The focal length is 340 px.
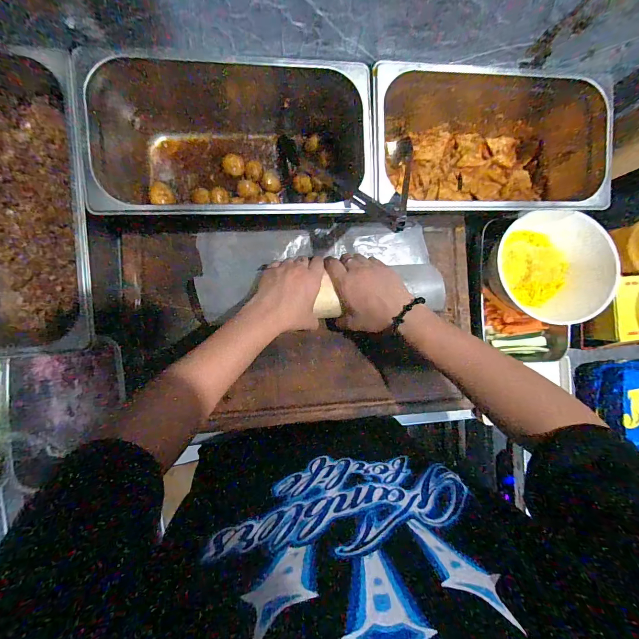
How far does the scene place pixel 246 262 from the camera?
1.635 feet

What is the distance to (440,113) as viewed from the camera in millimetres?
513

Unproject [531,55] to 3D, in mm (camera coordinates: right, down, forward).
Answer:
(251, -312, 402)

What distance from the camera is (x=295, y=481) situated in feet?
1.06

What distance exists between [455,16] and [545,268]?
0.38m

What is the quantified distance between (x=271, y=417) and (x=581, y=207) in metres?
0.52

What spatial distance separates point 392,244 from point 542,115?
293 mm

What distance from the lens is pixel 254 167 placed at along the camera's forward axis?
0.51 m

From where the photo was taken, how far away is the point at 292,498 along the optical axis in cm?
29.6

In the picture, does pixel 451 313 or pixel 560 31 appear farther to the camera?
pixel 451 313

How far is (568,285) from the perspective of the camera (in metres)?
0.53

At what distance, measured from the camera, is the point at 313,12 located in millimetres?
335

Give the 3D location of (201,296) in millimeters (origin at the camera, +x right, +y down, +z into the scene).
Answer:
(-166, -32, 480)

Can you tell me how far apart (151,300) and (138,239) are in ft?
0.28

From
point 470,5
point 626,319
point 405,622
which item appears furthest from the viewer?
point 626,319

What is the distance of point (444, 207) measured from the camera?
0.51 metres

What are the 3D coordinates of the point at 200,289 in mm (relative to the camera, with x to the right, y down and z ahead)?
(-169, -43, 482)

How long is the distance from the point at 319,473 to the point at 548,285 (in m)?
0.47

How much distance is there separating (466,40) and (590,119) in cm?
21.6

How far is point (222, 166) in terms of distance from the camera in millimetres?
513

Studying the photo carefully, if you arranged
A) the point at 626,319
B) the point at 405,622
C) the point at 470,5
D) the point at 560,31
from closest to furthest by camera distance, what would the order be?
1. the point at 405,622
2. the point at 470,5
3. the point at 560,31
4. the point at 626,319

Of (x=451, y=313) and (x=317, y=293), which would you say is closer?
(x=317, y=293)
